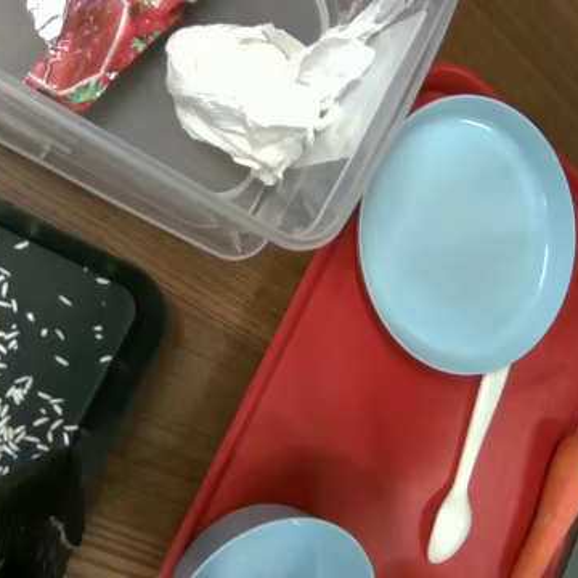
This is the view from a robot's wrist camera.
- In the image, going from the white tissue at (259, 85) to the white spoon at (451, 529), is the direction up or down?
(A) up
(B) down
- (B) down
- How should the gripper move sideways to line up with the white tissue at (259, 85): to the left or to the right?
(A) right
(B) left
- (B) left
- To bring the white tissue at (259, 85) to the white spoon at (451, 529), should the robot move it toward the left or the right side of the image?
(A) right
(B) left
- (A) right
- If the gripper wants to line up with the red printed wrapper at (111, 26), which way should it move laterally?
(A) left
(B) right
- (A) left
